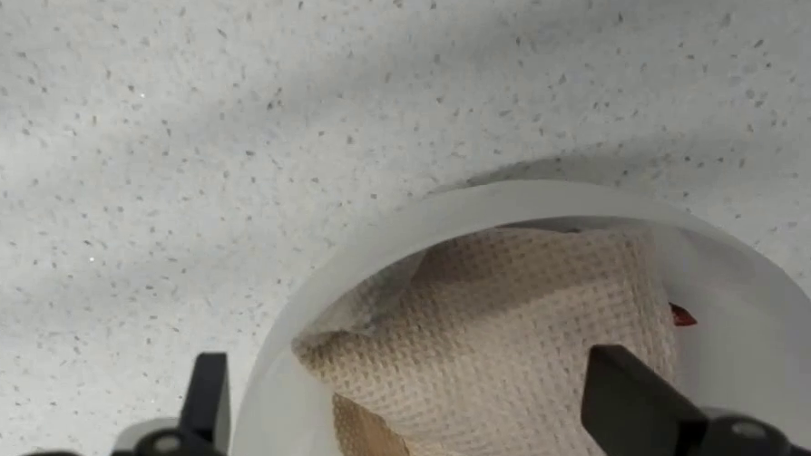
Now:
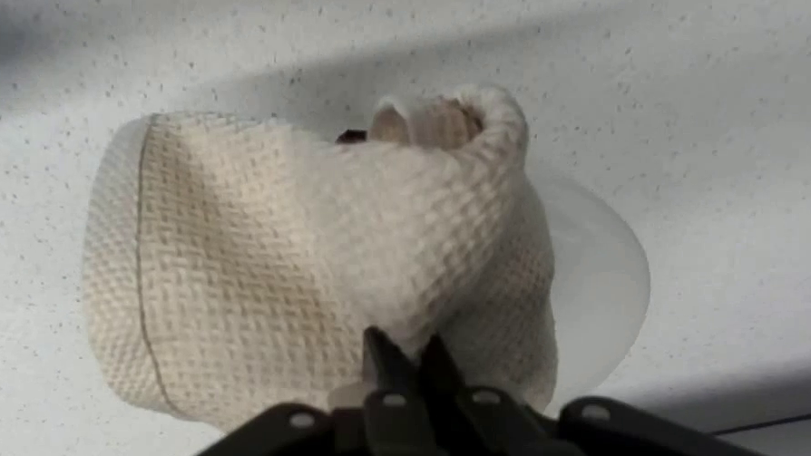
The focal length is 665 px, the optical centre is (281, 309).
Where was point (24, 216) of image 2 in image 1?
out of view
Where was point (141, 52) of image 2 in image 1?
[63, 72]
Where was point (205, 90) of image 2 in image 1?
[152, 121]
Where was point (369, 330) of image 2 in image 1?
moved
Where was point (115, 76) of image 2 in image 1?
[33, 107]
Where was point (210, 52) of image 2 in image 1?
[154, 68]
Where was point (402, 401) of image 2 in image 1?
on the gripper
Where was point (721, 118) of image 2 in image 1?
out of view
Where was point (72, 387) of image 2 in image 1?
out of view
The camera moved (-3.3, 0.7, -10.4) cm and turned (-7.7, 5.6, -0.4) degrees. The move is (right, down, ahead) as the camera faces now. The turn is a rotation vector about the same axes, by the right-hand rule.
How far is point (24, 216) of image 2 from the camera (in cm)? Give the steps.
Same point in image 1: out of view, so can't triangulate
Depth by eye ≈ 37.6 cm
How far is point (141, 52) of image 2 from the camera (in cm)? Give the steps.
Same point in image 1: (63, 72)
Lens distortion: small
Corrected for the turn = (63, 72) rotated by (7.7, -5.6, 0.4) degrees = (-26, -49)
Disparity in x = -26 - 141 = -167 px
Pixels from centre = -26 - 281 = -307 px
Depth = (focal length * move right - pixels from centre * move ahead) / disparity = (665 * (-3.3) - (-307) * (-10.4)) / (-167) = (-2194.5 - 3192.8) / (-167) = -5387.3 / (-167) = 32.3 cm
